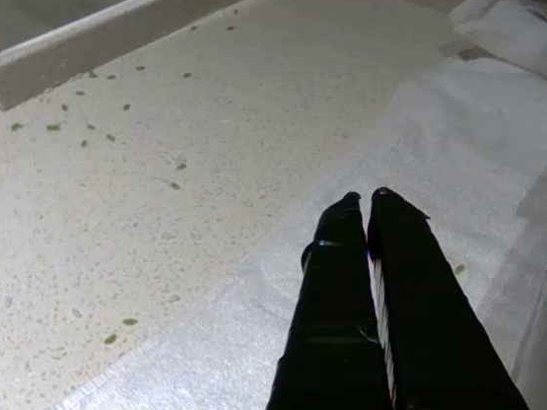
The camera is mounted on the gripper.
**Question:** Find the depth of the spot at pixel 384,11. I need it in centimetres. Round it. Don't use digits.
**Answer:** sixty-nine centimetres

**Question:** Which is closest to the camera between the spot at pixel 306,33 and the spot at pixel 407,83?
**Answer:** the spot at pixel 407,83

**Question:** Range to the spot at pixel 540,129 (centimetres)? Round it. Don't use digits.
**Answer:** fifty centimetres

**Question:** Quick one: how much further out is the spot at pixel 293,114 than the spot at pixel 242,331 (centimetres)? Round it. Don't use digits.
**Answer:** eighteen centimetres

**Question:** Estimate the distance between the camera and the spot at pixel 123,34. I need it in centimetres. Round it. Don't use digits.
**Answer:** sixty-four centimetres

